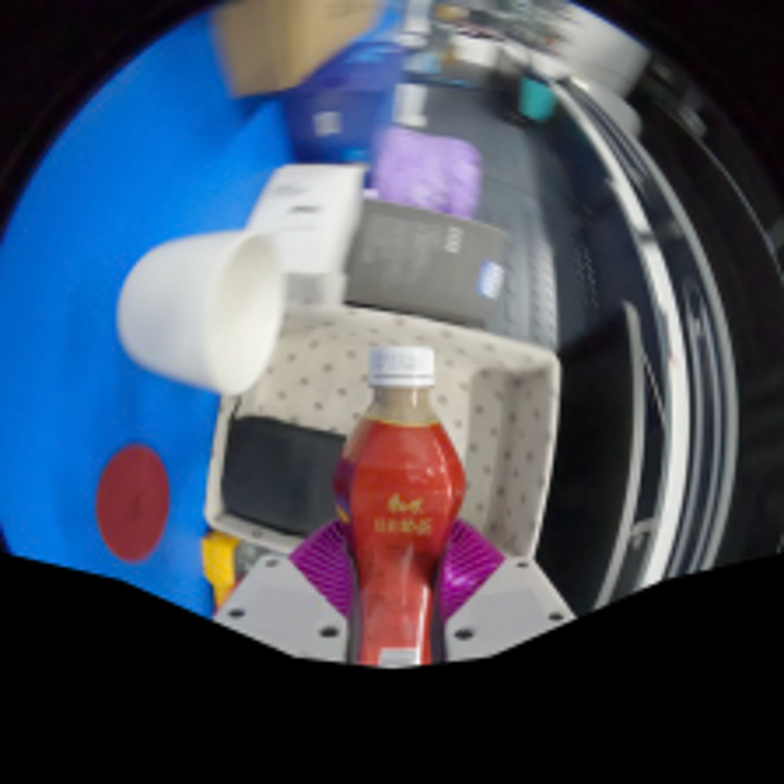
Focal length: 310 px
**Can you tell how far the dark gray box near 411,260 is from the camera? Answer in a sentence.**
Looking through the camera, the dark gray box near 411,260 is about 35.5 cm away.

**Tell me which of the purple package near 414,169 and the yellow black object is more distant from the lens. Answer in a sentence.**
Depth comparison of the purple package near 414,169 and the yellow black object: the farther is the purple package.

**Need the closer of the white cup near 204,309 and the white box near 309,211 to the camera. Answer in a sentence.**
Comparing how far the white cup near 204,309 and the white box near 309,211 are from the camera, the nearer is the white cup.

